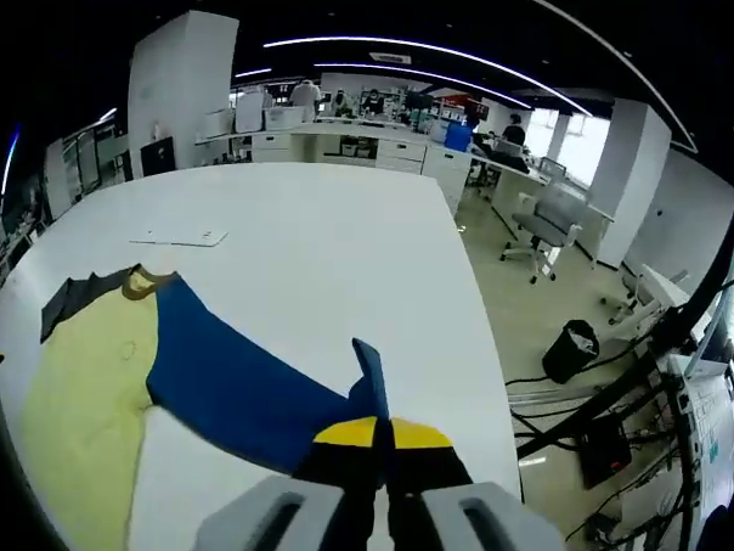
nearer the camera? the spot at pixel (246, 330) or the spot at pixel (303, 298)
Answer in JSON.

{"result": "spot at pixel (246, 330)"}

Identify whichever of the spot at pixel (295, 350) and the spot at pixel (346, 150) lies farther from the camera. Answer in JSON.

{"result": "spot at pixel (346, 150)"}

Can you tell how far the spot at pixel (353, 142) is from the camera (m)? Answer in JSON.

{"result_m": 4.14}

